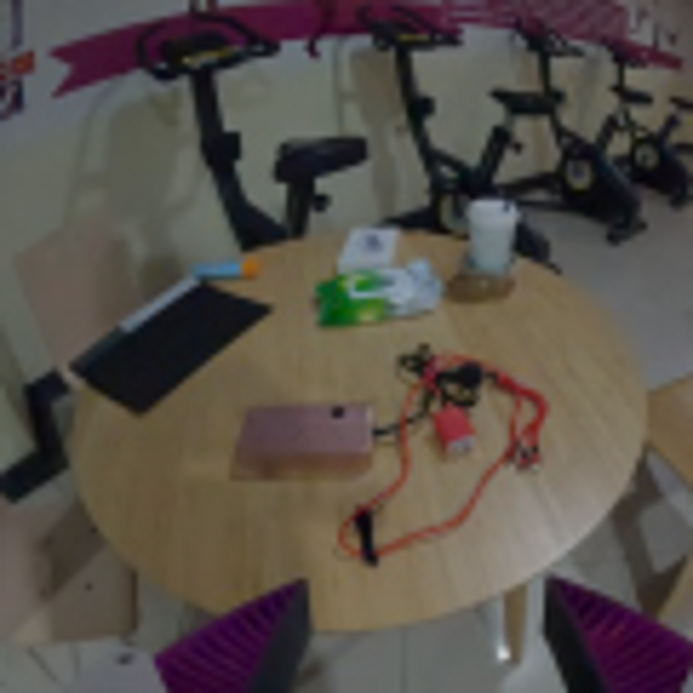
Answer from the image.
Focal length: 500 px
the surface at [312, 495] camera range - 0.548m
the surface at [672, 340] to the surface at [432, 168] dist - 1.462m
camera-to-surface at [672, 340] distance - 2.039m
